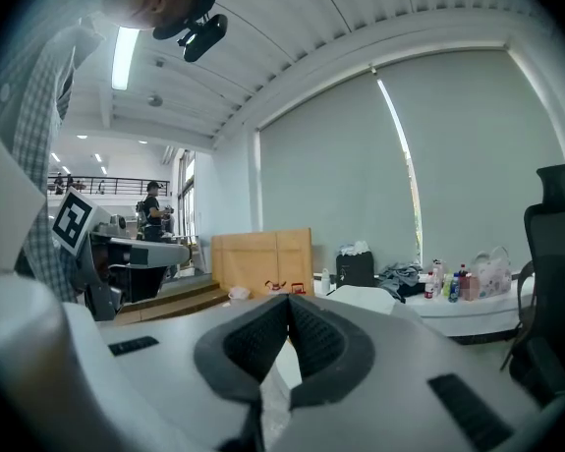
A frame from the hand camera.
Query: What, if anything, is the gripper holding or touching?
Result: The gripper doesn't appear to be holding any object.
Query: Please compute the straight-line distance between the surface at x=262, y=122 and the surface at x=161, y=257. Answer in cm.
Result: I'd say 235 centimetres.
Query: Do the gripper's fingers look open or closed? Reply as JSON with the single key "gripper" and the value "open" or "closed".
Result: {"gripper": "closed"}
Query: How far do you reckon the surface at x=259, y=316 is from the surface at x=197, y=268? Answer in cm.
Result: About 333 centimetres apart.
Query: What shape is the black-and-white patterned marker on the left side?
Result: Square
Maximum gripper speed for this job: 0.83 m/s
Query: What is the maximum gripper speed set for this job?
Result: 0.83 m/s
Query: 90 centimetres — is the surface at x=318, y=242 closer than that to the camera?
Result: No
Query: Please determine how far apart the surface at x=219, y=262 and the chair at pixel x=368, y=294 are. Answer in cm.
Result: Looks like 220 centimetres.
